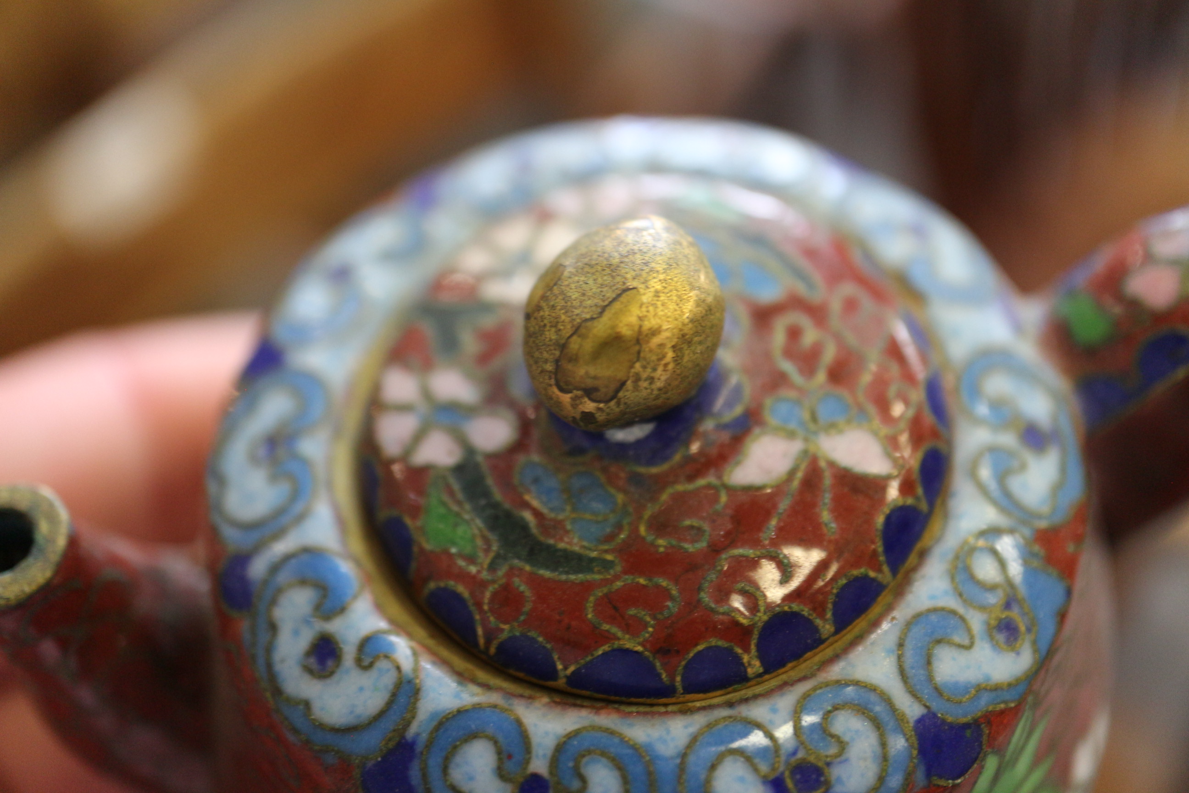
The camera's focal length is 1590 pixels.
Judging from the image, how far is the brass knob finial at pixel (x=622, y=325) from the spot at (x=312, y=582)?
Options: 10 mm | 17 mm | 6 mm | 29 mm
29 mm
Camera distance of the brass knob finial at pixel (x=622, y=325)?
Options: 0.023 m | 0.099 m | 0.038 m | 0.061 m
0.099 m
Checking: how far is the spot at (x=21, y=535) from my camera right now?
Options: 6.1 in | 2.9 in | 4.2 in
4.2 in
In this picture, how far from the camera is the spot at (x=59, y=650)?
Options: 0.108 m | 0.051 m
0.108 m
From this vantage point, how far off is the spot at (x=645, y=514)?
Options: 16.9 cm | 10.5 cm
10.5 cm
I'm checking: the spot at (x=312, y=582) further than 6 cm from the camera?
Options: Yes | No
Yes
